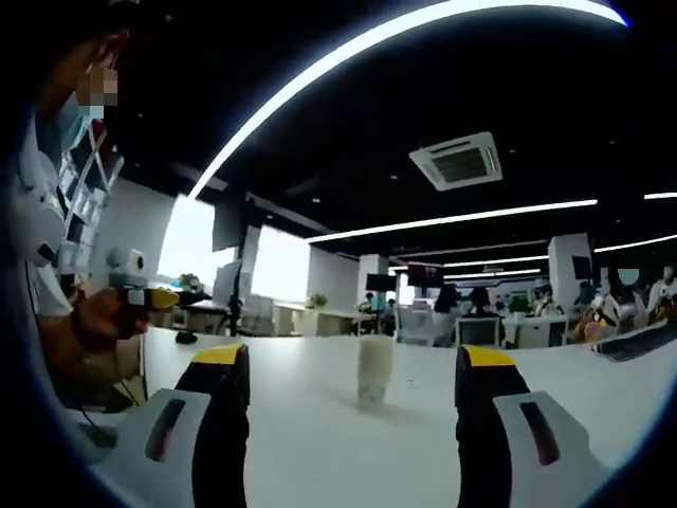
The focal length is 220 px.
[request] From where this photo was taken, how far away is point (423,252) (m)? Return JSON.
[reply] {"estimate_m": 6.46}
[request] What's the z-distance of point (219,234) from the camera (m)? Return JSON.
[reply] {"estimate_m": 1.15}
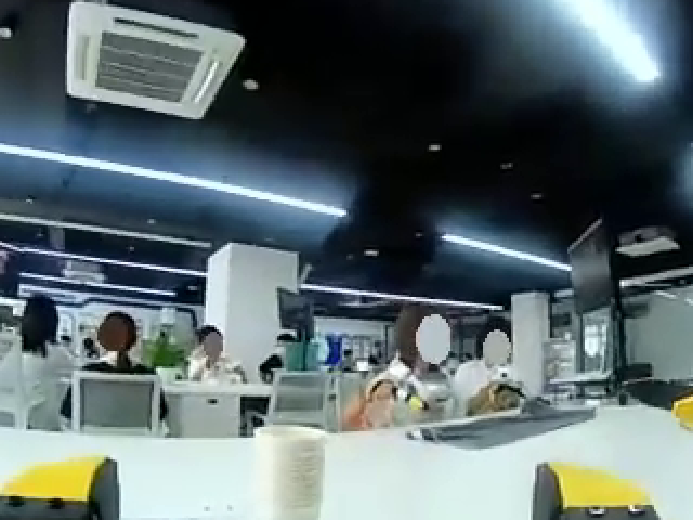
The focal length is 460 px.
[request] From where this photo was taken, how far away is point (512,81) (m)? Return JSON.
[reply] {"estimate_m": 2.69}
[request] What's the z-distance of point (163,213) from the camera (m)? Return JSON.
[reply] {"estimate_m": 5.20}
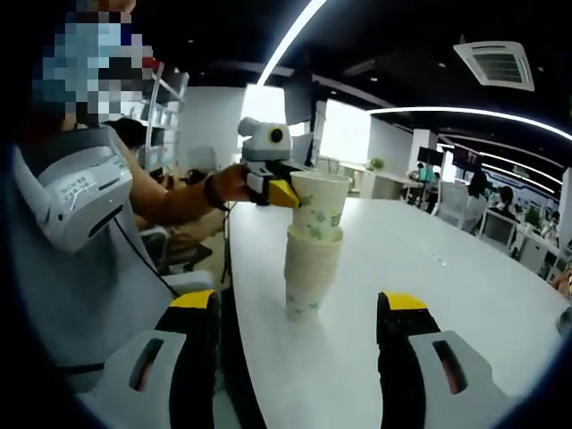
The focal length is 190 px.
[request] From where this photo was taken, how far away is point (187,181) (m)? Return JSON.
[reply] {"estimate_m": 2.25}
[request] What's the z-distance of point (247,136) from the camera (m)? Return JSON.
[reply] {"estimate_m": 0.28}
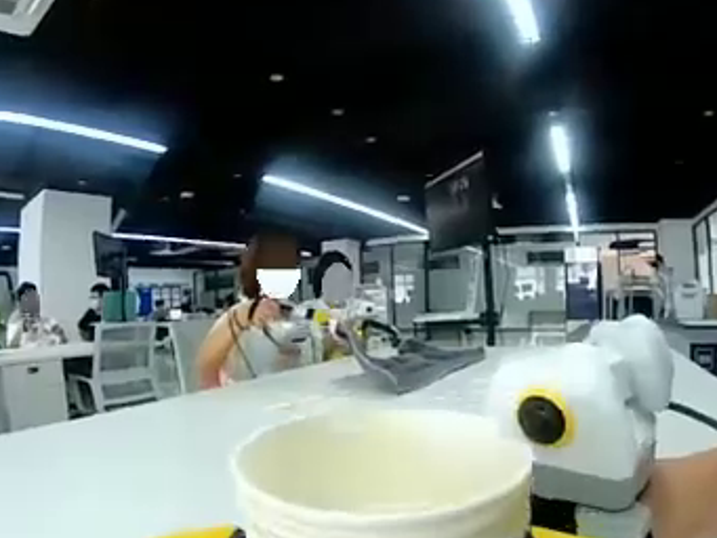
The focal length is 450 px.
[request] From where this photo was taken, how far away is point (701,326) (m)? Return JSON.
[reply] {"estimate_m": 2.26}
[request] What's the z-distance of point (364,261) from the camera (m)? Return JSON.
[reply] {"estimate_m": 6.10}
